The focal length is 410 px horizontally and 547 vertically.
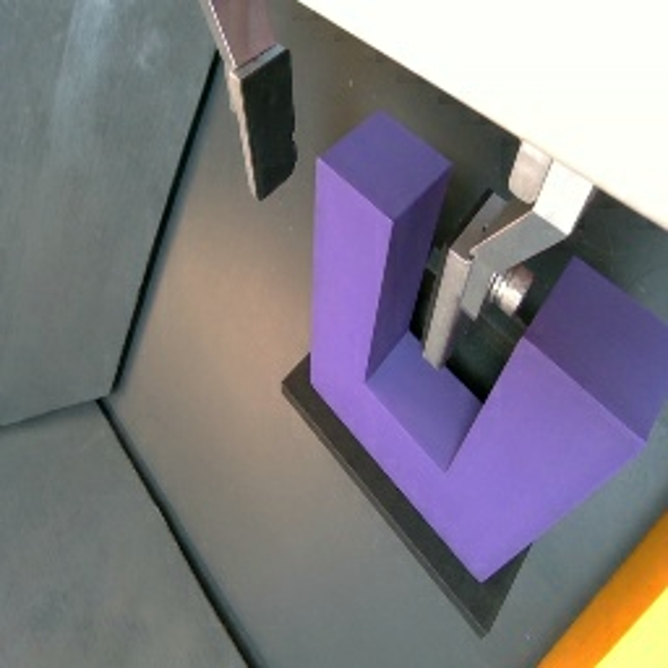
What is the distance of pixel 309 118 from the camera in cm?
23.4

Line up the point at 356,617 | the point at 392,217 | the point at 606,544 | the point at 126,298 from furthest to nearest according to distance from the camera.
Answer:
the point at 126,298 → the point at 356,617 → the point at 606,544 → the point at 392,217

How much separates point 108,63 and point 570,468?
291mm

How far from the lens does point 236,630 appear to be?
0.28 m

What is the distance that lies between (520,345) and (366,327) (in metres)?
0.06

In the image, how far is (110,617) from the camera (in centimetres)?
27.4

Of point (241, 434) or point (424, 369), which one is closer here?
point (424, 369)

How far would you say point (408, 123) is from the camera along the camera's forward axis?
205 millimetres

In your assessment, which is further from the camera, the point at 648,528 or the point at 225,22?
the point at 648,528

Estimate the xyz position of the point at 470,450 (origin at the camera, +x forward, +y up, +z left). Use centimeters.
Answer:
(13.1, -2.8, -4.7)

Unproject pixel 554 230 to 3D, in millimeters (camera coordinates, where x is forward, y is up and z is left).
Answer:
(90, 17, -51)

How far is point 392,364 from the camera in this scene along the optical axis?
6.69 inches

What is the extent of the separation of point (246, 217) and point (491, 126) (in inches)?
5.82

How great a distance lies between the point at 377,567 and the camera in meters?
0.22

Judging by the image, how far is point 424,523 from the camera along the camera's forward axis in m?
0.18

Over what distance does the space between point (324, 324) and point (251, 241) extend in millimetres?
111

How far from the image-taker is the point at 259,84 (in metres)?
0.13

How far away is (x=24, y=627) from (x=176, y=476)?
0.12 m

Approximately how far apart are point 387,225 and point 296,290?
13.3 cm

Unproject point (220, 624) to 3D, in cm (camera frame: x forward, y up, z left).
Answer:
(27.3, -14.8, 7.2)

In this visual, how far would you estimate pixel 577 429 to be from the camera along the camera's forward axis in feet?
0.32

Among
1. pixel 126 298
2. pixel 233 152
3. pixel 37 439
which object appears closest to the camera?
pixel 233 152

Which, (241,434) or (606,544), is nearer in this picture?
(606,544)
